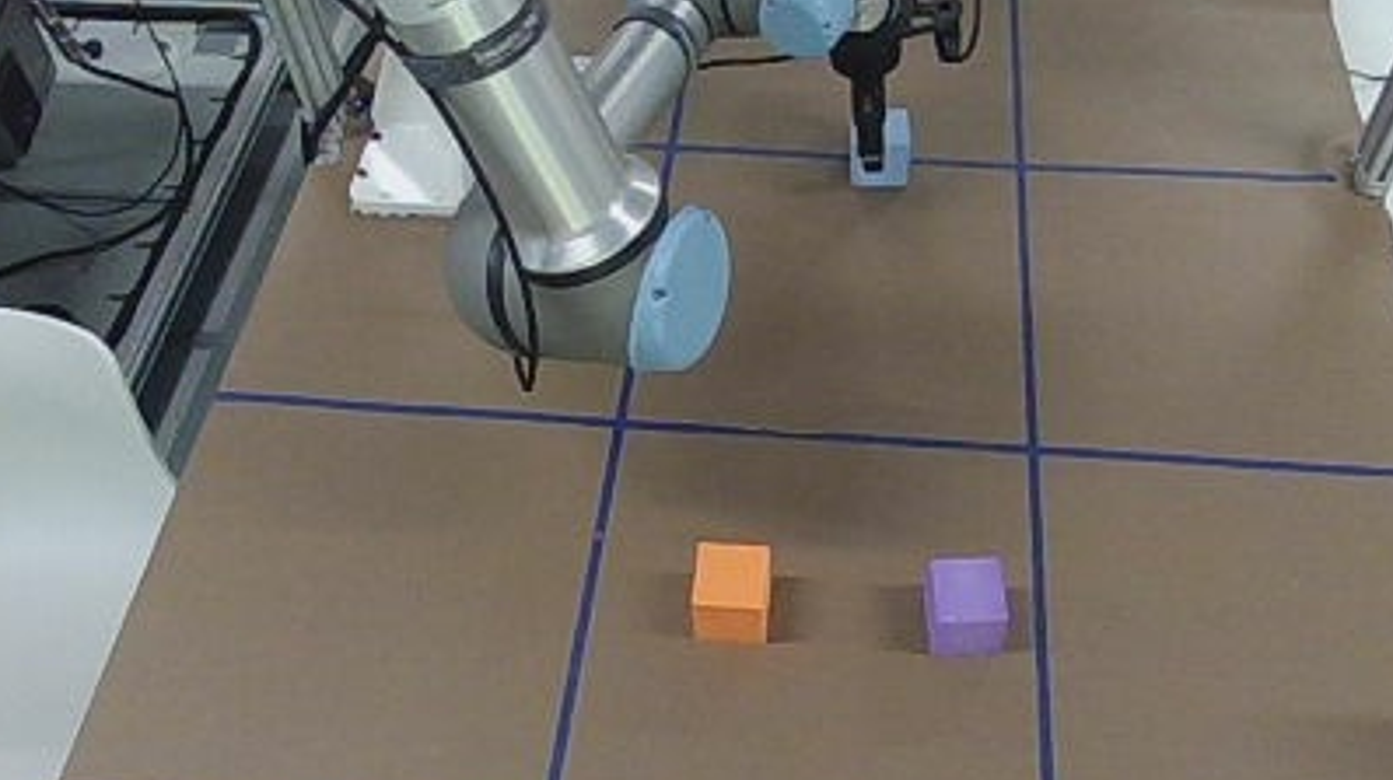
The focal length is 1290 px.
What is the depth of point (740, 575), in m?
1.080
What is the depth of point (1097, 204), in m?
1.426
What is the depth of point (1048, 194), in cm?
143.9
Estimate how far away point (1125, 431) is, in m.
1.249
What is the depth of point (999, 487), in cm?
120.8
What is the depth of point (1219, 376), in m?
1.287
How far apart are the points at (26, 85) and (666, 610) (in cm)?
213.8
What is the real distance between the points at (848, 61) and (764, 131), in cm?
22.5
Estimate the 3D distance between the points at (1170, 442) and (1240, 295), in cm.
21.8
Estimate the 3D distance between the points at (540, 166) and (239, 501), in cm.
56.0
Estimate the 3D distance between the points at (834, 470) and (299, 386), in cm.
53.5
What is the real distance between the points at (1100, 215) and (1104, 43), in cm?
30.1
